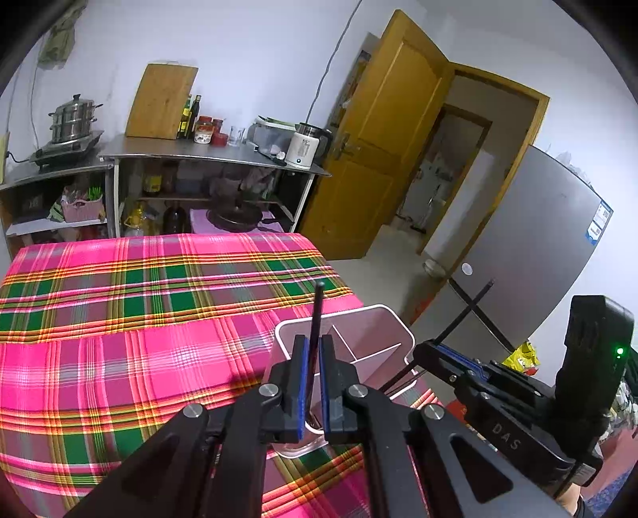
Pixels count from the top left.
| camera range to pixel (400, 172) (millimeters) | 1723 |
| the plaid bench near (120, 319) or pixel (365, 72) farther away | pixel (365, 72) |
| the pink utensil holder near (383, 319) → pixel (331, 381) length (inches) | 8.3 |
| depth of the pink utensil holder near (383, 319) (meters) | 0.282 |
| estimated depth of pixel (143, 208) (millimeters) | 1158 |
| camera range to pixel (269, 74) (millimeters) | 1074 |
